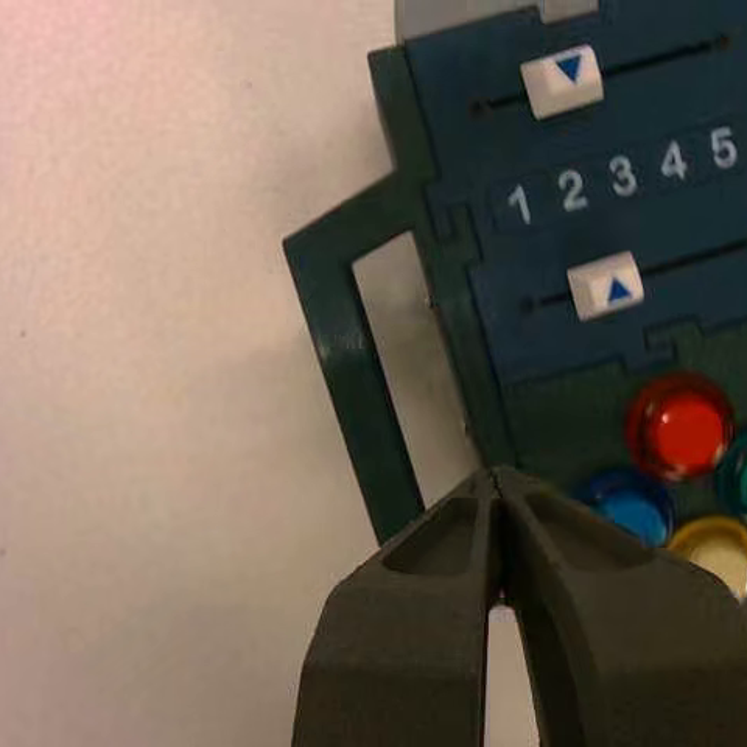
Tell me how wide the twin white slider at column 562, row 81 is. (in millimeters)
19 mm
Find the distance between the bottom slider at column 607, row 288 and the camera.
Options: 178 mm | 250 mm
178 mm
